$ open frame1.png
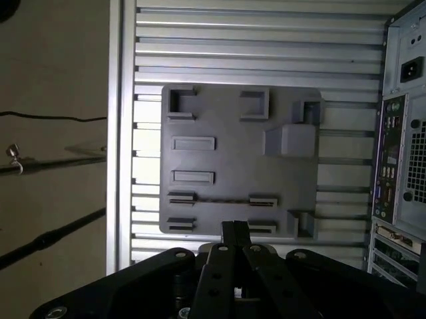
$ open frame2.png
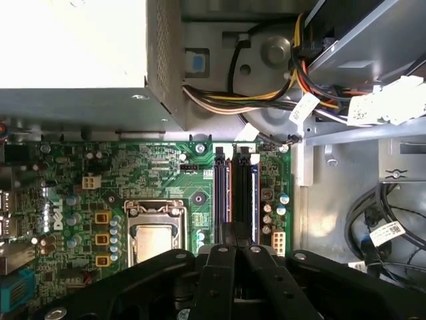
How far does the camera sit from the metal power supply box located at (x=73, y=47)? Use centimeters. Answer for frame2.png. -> 8.3 centimetres or so.
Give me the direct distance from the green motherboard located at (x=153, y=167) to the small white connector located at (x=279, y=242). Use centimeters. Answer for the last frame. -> Looks like 12.4 centimetres.
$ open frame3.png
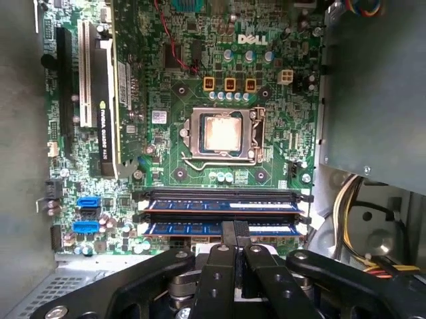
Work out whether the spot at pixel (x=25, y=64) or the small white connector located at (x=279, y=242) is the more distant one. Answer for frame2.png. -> It would be the small white connector located at (x=279, y=242).
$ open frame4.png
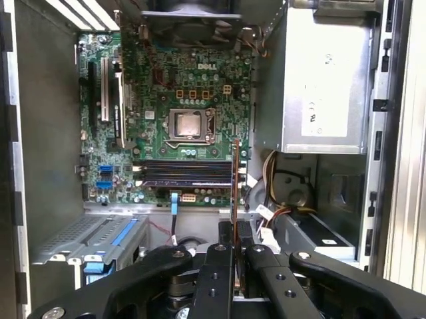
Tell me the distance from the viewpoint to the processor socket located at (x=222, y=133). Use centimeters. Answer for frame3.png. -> Looks like 23.5 centimetres.
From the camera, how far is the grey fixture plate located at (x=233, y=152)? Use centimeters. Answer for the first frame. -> 35.8 centimetres.
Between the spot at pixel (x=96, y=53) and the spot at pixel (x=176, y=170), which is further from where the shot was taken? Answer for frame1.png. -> I think the spot at pixel (x=96, y=53).
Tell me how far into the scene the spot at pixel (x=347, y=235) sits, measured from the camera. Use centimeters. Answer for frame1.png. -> The camera is 37.0 centimetres from the spot at pixel (x=347, y=235).
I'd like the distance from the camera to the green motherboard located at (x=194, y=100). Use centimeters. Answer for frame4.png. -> It's 37.7 centimetres away.
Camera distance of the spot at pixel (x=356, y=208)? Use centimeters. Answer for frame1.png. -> Somewhere near 36.7 centimetres.
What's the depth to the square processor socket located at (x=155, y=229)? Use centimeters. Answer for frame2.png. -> 22.3 centimetres, roughly.
